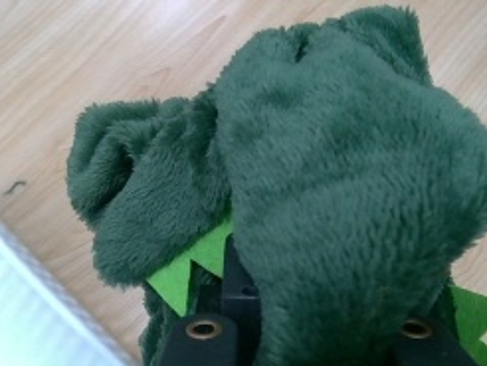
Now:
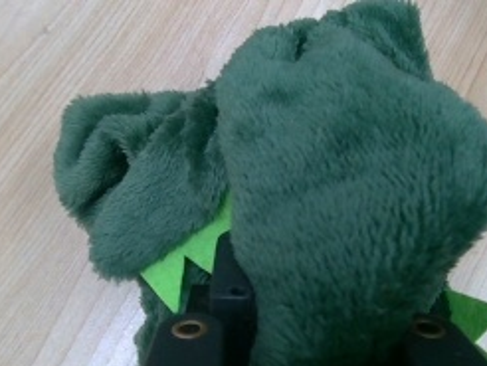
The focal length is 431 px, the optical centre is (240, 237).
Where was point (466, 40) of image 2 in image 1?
out of view
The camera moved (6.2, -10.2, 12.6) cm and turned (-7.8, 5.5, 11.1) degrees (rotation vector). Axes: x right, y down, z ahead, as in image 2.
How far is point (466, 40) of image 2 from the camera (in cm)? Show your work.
Same point in image 1: out of view, so can't triangulate
Depth ~ 21.4 cm
